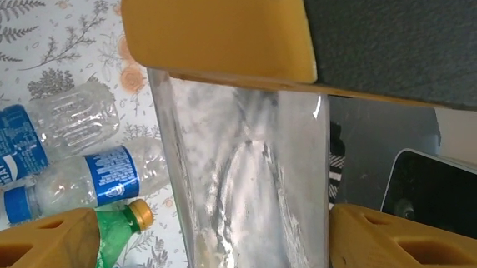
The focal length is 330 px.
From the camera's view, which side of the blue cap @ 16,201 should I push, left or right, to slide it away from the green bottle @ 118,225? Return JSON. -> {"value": "right"}
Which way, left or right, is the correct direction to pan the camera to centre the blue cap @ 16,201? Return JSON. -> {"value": "left"}
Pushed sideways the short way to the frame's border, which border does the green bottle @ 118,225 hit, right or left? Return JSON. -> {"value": "left"}
